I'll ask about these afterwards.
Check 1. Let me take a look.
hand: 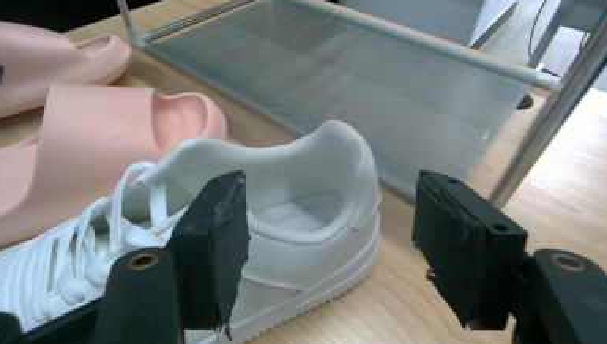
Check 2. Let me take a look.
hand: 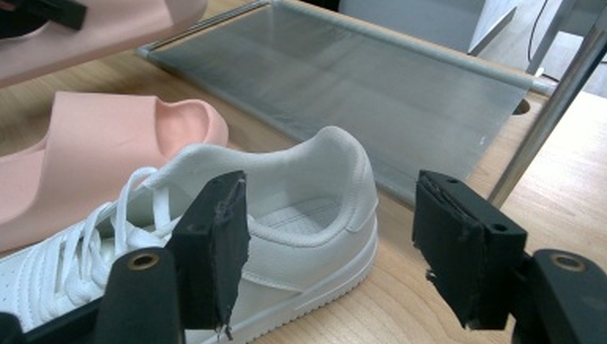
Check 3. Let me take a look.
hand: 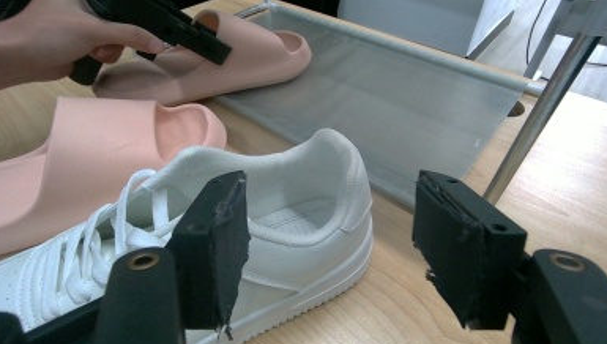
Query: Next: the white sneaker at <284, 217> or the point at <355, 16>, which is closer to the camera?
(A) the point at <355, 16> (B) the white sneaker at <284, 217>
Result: (B)
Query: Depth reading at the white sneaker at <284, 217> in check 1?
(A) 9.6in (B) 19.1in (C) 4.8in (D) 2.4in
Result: (A)
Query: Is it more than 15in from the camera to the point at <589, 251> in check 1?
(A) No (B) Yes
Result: (A)
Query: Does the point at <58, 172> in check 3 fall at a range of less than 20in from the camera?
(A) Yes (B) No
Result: (A)
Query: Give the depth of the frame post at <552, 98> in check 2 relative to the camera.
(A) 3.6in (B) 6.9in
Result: (B)
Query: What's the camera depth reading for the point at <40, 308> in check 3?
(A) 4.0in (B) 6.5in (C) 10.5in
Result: (B)
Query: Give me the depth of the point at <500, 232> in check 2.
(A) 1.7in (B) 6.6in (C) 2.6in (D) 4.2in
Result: (C)
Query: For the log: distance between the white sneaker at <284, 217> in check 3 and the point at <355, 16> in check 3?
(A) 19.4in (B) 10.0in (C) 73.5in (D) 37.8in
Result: (C)
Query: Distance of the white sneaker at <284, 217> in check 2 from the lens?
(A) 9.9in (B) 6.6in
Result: (A)
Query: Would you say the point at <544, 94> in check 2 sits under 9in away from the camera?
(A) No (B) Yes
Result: (A)
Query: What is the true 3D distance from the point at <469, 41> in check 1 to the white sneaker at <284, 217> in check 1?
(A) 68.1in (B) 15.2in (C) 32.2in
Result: (A)
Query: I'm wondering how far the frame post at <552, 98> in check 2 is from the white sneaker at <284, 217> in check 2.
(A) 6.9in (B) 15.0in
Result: (A)
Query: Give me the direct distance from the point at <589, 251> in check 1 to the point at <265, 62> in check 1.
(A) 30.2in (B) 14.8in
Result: (B)
